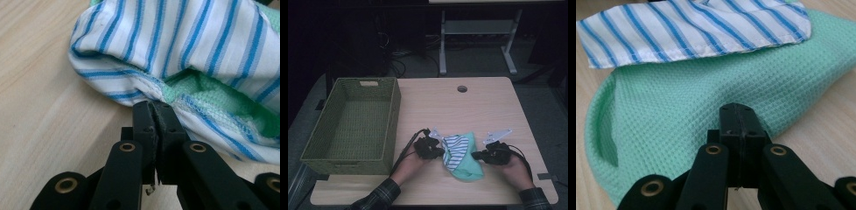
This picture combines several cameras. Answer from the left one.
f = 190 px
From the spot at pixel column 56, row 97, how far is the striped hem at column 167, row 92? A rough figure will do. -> roughly 0.07 metres
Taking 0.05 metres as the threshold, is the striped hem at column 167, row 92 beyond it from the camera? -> yep
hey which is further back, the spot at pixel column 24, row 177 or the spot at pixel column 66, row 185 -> the spot at pixel column 24, row 177
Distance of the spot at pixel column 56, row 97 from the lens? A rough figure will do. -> roughly 0.12 metres
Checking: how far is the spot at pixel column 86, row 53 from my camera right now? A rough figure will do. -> roughly 0.11 metres
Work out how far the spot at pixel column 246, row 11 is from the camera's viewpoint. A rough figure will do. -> roughly 0.10 metres
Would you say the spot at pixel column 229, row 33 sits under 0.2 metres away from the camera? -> yep
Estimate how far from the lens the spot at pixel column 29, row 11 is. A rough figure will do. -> roughly 0.14 metres
